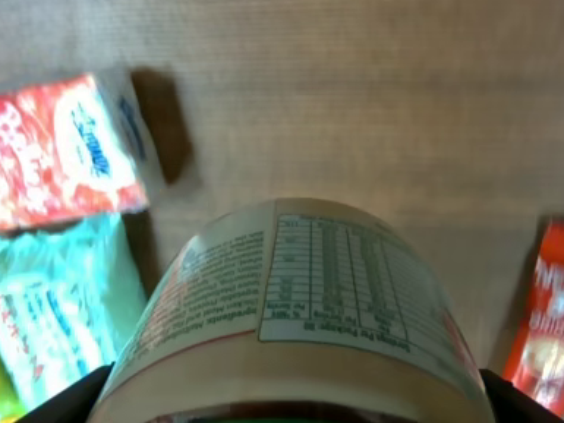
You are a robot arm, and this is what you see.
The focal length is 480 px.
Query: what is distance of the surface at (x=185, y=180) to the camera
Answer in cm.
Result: 20.8 cm from the camera.
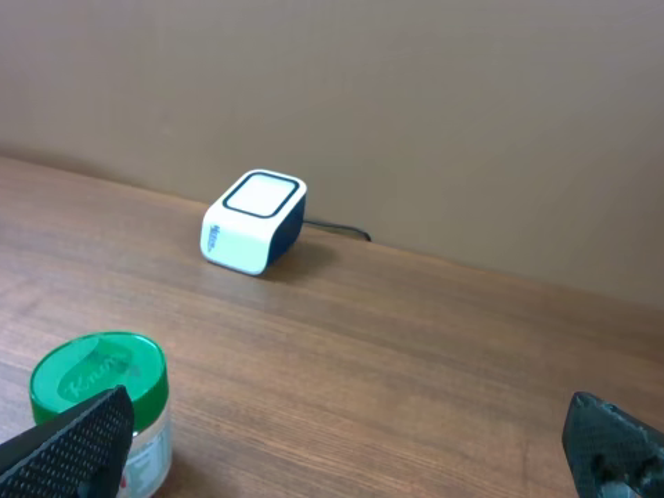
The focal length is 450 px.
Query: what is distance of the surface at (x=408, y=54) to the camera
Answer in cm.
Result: 54.1 cm from the camera.
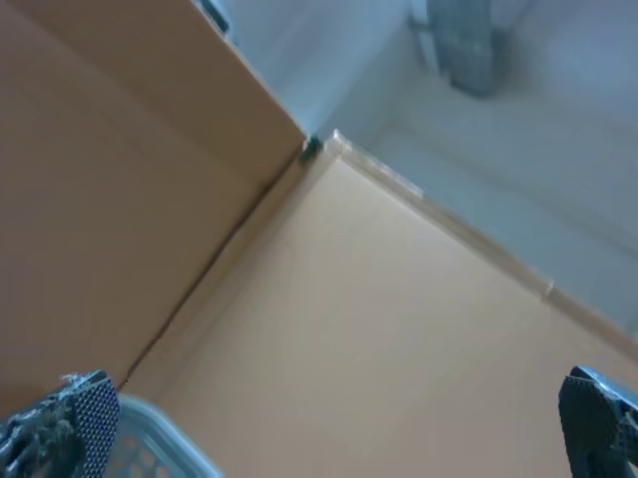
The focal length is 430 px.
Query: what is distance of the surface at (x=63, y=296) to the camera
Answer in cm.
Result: 63.6 cm from the camera.
